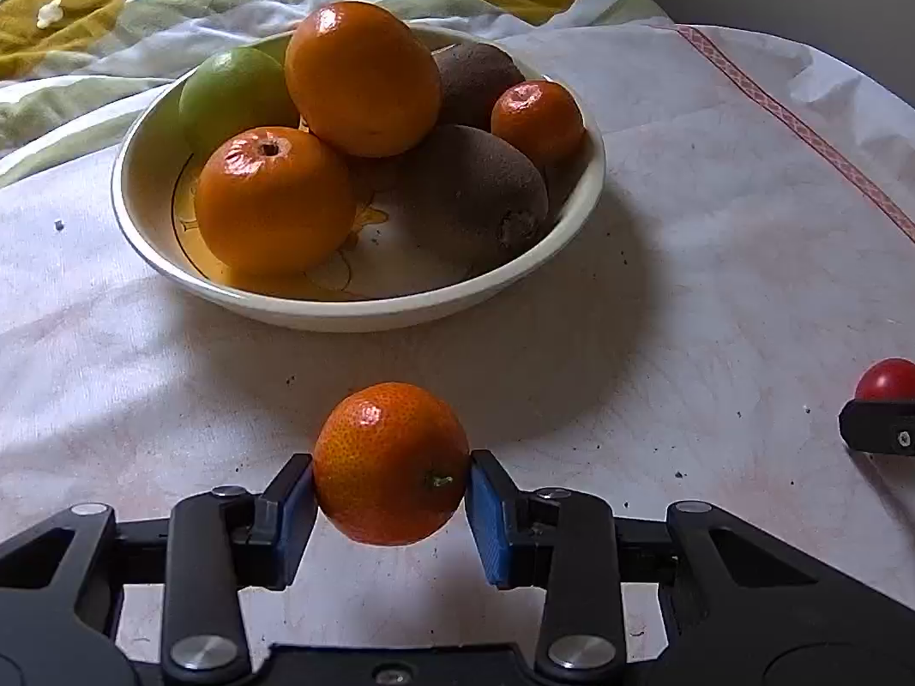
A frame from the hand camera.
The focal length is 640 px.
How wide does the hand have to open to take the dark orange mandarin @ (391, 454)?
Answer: 0.034 m
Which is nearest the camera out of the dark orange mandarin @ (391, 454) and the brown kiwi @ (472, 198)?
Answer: The dark orange mandarin
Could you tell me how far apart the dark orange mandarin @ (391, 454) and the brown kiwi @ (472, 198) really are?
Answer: 0.114 m
